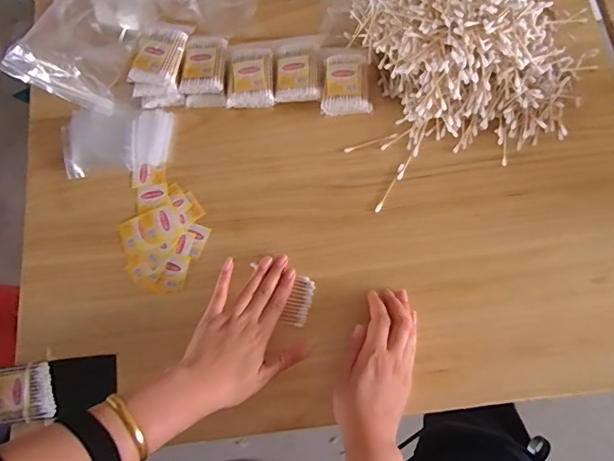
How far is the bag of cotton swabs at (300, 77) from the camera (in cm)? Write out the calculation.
Opposite edges: (297, 44), (297, 102)
Real span ≈ 7.6 cm
Span in pixels = 102 − 44 = 58 px
Focal length ≈ 470 px
Distance = focal length × real span / span in pixels = 470 × 7.6 / 58 = 61.6 cm
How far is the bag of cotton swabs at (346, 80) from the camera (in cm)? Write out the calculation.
Opposite edges: (346, 53), (346, 115)
Real span ≈ 8.0 cm
Span in pixels = 115 − 53 = 62 px
Distance = focal length × real span / span in pixels = 470 × 8.0 / 62 = 60.6 cm
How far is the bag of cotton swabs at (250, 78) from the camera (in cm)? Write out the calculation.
Opposite edges: (250, 48), (250, 108)
Real span ≈ 7.8 cm
Span in pixels = 108 − 48 = 60 px
Distance = focal length × real span / span in pixels = 470 × 7.8 / 60 = 61.1 cm
